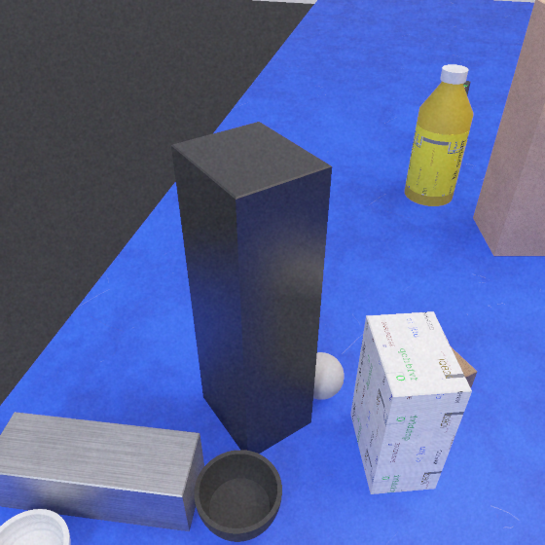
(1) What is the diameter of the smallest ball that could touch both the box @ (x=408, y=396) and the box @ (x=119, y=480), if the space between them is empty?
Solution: 0.122 m
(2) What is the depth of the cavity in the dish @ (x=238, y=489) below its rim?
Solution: 0.024 m
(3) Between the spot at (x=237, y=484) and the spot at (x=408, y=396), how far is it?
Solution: 0.155 m
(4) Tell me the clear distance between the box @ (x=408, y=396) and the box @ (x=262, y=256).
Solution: 0.034 m
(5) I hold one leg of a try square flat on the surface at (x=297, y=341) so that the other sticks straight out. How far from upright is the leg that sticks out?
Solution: 90 deg
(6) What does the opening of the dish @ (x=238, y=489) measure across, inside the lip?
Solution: 0.055 m
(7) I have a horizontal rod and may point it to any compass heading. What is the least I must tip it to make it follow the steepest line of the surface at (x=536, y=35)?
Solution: 90 deg
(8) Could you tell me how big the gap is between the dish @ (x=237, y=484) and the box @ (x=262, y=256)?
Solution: 0.008 m
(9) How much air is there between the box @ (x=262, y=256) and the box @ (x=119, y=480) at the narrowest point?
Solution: 0.031 m
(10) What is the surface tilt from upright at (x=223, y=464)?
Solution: 8 deg
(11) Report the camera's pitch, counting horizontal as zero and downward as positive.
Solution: 39 deg
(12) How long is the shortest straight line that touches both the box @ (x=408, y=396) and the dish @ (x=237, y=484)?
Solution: 0.066 m
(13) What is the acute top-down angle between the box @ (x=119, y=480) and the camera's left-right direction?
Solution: 7 deg
